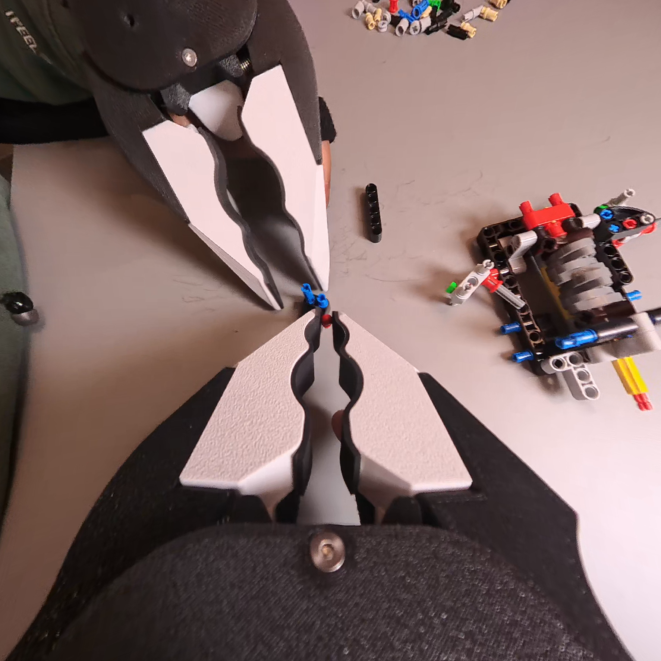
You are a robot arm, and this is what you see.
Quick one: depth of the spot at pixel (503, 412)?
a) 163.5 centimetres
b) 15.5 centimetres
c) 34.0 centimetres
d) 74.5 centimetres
b
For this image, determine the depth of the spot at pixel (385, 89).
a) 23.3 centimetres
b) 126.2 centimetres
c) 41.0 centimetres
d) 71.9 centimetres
a
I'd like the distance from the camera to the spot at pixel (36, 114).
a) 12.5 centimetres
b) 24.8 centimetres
b
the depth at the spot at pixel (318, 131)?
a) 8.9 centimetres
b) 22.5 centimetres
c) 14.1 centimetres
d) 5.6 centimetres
c
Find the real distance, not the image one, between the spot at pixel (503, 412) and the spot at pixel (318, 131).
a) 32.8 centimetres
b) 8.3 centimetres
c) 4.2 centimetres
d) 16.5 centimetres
d
